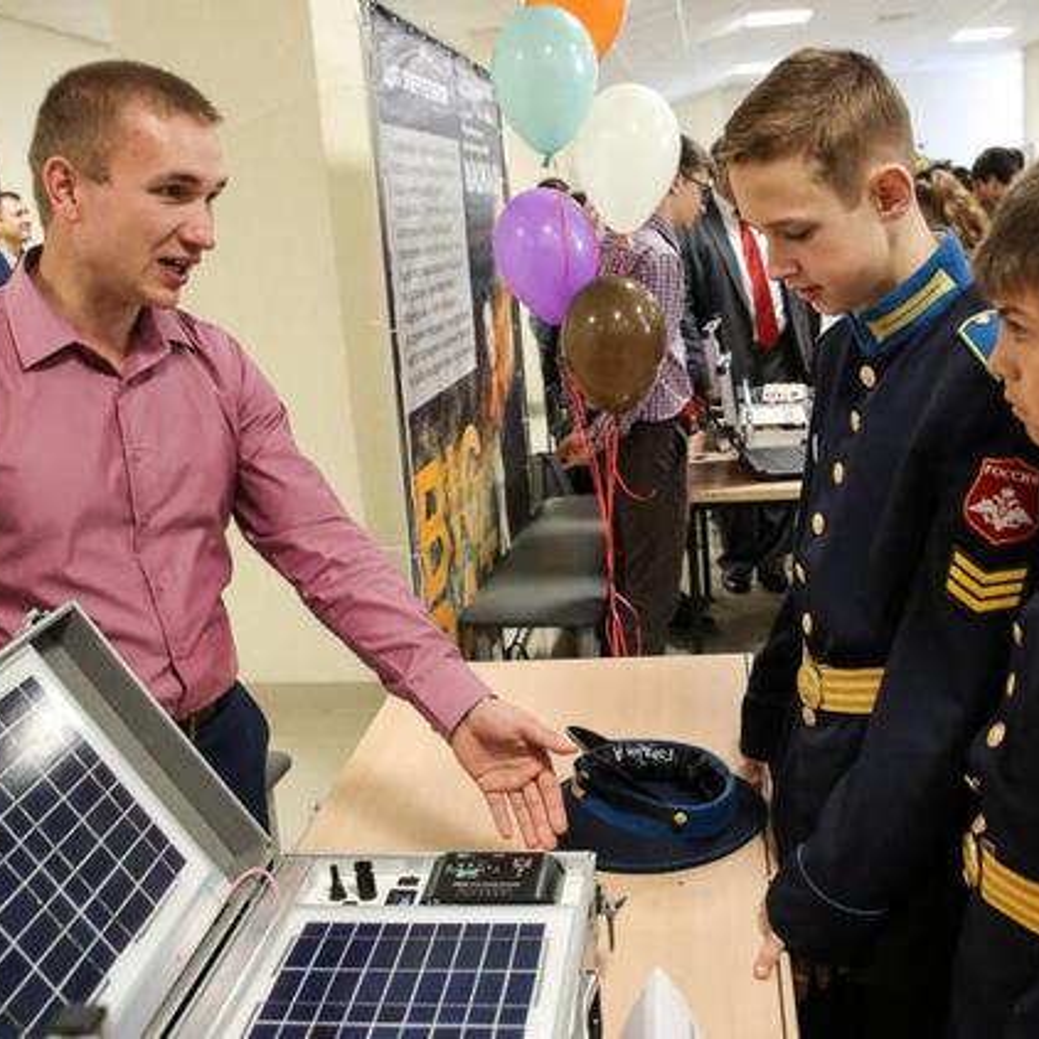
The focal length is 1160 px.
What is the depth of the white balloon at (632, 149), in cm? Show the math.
Edges: (625, 82), (625, 234)
Real size ≈ 38.7 cm
Apparent size = 234 - 82 = 152 px
Distance from the camera = focal length × real size / apparent size = 1160 × 38.7 / 152 = 295.3 cm
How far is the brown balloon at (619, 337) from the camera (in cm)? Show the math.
Edges: (612, 274), (612, 416)
Real size ≈ 34.5 cm
Apparent size = 416 - 274 = 142 px
Distance from the camera = focal length × real size / apparent size = 1160 × 34.5 / 142 = 281.8 cm
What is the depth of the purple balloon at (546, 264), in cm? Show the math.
Edges: (546, 186), (546, 324)
Real size ≈ 36.0 cm
Apparent size = 324 - 186 = 138 px
Distance from the camera = focal length × real size / apparent size = 1160 × 36.0 / 138 = 302.6 cm
